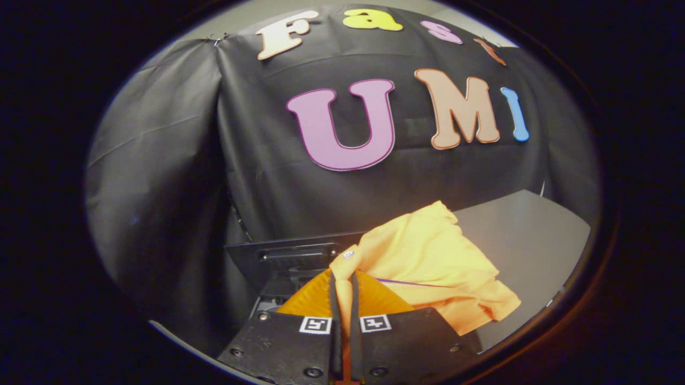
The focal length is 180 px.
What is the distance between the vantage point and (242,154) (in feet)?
1.45

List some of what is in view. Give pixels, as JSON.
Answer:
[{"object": "yellow garment", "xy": [428, 256]}]

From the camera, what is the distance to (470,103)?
0.37 metres

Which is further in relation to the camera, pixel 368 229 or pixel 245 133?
pixel 368 229

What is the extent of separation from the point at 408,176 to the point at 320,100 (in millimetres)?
368

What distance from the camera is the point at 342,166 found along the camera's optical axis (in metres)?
0.51

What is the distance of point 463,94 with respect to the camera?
35.8 centimetres

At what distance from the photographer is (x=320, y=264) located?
0.32 metres

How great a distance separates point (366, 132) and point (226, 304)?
2.410ft

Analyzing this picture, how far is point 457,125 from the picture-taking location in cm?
41.3

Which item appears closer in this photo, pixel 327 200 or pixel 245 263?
pixel 245 263

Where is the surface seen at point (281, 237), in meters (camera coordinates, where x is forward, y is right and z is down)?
(0.572, -0.229, 0.153)

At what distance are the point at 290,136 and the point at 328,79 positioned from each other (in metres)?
0.23

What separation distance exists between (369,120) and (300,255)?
16.61 inches

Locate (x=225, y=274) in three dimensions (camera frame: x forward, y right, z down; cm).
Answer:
(39.3, -37.1, 26.1)

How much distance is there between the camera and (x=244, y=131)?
433 millimetres

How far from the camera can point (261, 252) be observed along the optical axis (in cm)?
31.6

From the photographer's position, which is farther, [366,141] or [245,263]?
[366,141]
